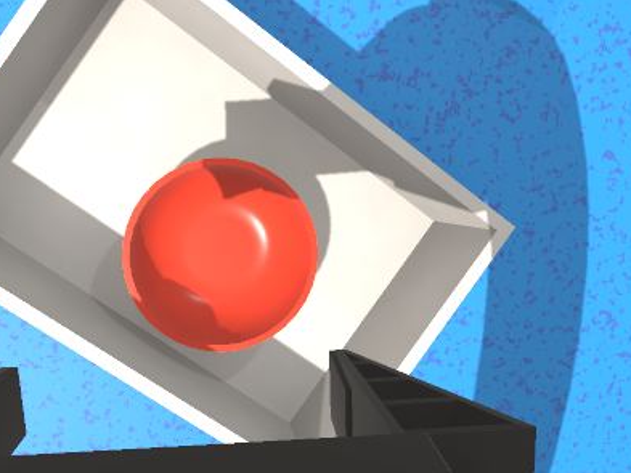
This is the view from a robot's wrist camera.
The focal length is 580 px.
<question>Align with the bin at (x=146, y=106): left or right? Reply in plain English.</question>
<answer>Confirmed: left.</answer>
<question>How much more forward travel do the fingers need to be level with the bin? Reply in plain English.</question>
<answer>5.8 in more.</answer>
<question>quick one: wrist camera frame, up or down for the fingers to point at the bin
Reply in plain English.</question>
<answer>Up, as the camera sees it.</answer>
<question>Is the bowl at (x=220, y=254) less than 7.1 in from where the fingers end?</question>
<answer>Yes</answer>
